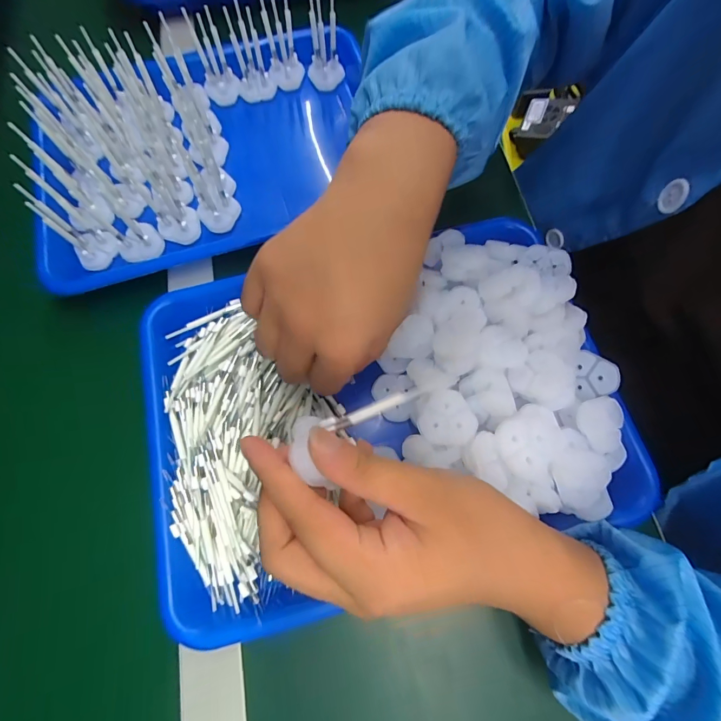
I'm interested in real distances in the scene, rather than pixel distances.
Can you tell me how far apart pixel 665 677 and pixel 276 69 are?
550 millimetres

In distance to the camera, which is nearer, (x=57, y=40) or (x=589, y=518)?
(x=589, y=518)

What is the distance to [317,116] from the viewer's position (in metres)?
0.41

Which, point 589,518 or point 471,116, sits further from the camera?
point 589,518

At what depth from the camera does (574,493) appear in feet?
0.81

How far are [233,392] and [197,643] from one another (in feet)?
0.51

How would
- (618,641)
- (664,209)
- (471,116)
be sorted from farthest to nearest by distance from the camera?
(664,209) → (471,116) → (618,641)

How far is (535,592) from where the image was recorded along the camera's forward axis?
18.3cm

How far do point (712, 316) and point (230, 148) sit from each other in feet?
1.42

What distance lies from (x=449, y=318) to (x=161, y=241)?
0.26 metres

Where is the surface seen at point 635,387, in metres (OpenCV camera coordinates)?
(0.218, 0.022, 0.303)

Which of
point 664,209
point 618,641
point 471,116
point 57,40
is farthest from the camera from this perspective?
point 57,40

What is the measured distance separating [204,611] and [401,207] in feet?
0.90

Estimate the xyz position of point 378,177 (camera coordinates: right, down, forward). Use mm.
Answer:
(10, -98, 204)

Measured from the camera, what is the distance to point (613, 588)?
18.5cm

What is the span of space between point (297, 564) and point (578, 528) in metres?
0.17

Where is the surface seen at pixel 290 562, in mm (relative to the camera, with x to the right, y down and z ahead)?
(-33, 96, 183)

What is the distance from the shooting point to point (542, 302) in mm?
275

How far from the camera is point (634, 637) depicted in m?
0.17

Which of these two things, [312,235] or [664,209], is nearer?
[312,235]

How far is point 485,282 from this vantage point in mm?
295

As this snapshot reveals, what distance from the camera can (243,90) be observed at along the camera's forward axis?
400 mm

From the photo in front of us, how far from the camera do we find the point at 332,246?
0.674 ft
